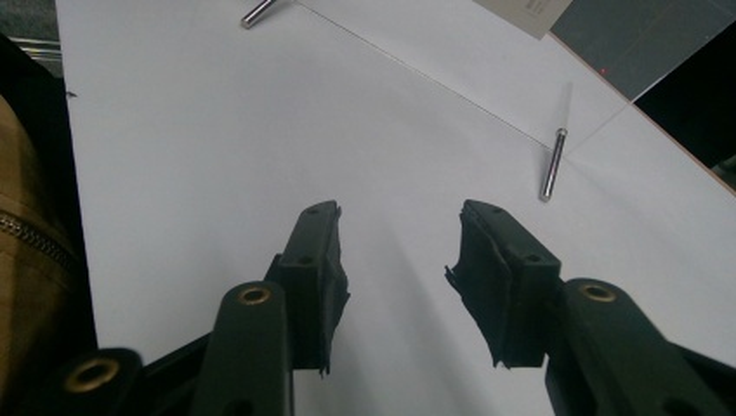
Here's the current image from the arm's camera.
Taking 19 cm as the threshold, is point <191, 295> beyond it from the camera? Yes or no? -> No
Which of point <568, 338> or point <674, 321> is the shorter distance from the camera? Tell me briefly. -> Point <568, 338>, I think.
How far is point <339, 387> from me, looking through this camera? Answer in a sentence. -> That's 11.8 cm.
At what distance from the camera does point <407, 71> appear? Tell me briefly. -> About 26.7 cm from the camera.
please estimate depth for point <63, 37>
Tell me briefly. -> 16.5 cm, roughly.
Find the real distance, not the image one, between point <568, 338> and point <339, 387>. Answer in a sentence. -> I get 7.8 cm.
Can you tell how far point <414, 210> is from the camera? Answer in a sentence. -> I'd estimate 18.1 cm.
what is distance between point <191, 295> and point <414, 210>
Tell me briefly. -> About 10.3 cm.
